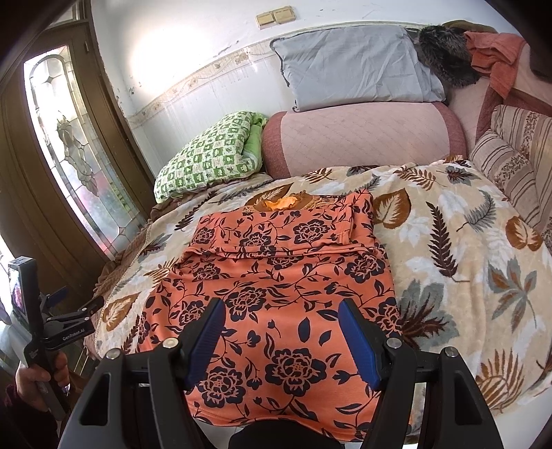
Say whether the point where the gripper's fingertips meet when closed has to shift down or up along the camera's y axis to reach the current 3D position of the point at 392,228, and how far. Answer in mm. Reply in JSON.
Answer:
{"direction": "up", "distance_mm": 68}

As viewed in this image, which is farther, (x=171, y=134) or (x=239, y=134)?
(x=171, y=134)

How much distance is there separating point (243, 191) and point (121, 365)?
2.351 feet

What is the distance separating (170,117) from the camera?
3.195ft

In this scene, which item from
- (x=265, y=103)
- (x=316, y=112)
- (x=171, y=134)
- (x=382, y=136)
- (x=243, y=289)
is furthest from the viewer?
(x=171, y=134)

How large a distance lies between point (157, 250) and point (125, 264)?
0.157m

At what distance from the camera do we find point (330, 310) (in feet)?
0.928

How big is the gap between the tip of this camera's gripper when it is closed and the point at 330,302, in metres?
0.187

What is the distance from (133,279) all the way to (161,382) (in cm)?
61.9

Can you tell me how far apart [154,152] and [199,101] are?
0.514m

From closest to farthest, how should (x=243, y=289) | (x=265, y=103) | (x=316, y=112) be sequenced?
(x=243, y=289) → (x=316, y=112) → (x=265, y=103)

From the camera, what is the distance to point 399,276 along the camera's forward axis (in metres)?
0.309

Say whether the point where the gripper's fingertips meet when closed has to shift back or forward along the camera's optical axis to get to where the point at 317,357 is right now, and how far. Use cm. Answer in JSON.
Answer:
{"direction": "forward", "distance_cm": 12.2}

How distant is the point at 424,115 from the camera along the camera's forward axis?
0.530m

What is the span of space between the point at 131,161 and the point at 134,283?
962 millimetres

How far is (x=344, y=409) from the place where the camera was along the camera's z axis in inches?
7.69

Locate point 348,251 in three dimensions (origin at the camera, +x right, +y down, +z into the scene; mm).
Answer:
(128, 16, 381)

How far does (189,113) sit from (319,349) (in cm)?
124.7

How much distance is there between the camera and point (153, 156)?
1.162 m

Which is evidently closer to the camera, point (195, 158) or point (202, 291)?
point (202, 291)

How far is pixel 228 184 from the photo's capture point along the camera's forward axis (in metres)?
0.749

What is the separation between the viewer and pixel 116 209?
0.952 m

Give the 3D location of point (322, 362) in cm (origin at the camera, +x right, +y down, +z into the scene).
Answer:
(5.6, 15.7, 24.5)

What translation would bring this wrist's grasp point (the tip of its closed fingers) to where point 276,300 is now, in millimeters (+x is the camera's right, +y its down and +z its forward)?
(-7, 54, 201)

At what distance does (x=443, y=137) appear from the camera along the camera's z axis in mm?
522

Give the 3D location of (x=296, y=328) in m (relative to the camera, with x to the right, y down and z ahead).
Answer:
(0.023, 0.119, 0.282)

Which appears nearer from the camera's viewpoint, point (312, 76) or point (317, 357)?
point (317, 357)
